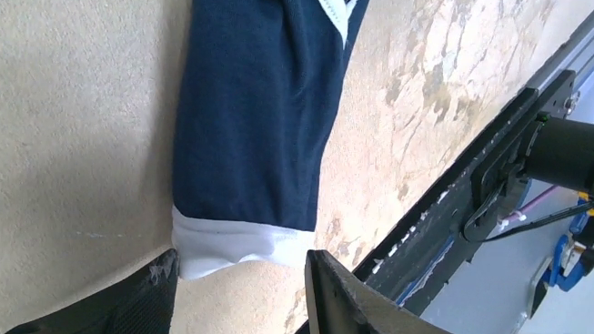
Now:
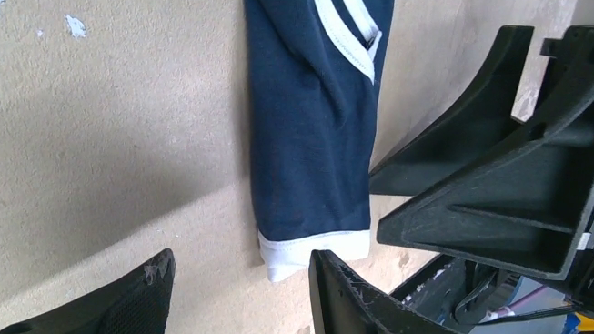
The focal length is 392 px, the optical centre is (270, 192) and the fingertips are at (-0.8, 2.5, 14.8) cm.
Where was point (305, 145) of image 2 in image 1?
[252, 92]
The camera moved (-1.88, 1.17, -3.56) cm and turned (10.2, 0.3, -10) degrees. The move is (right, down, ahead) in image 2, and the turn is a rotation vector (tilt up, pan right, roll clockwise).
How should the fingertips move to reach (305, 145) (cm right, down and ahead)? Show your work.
In image 1: (252, 92)
Lens distortion: small
Corrected for the turn = (252, 92) rotated by (-10.2, -0.3, 10) degrees = (262, 162)
Parallax in x = 262 - 305 = -43 px
Pixels from centre = 262 - 270 = -8 px
Depth = (focal length * move right - pixels from centre * move ahead) / parallax = (392 * (-1.88) - (-8) * (-3.56)) / (-43) = (-736.96 - 28.48) / (-43) = -765.44 / (-43) = 17.8 cm
Right of the camera = (x - centre x) * depth / focal length = (305 - 270) * 17.8 / 392 = 1.6 cm
Down from the camera = (y - centre y) * depth / focal length = (145 - 192) * 17.8 / 392 = -2.1 cm
From the fingertips = (right, down, depth) - fingertips = (1.6, -2.1, 17.8) - (-0.8, 2.5, 14.8) = (2.4, -4.6, 3.0) cm
Between the fingers? no
